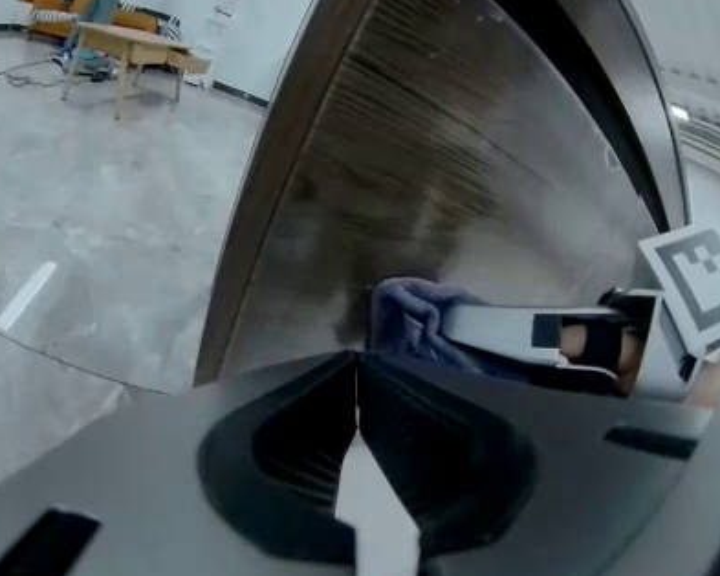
larger camera distance the cloth @ (407, 312) or the low wooden table @ (132, 54): low wooden table
far object the brown wood-grain cabinet door @ (435, 136) vs the spot at pixel (270, 8): spot at pixel (270, 8)
deeper of the spot at pixel (114, 76) and the spot at pixel (391, 189): spot at pixel (114, 76)
the spot at pixel (603, 259) range from camera (meters): 0.30
3D distance between the spot at pixel (114, 76) and the low wooden table @ (132, 54) (meters): 1.04
distance from camera to the spot at pixel (501, 147) (meters): 0.14
camera depth of the spot at pixel (215, 307) (meters): 0.16
the spot at pixel (449, 235) / the brown wood-grain cabinet door @ (435, 136) distance (meters): 0.07
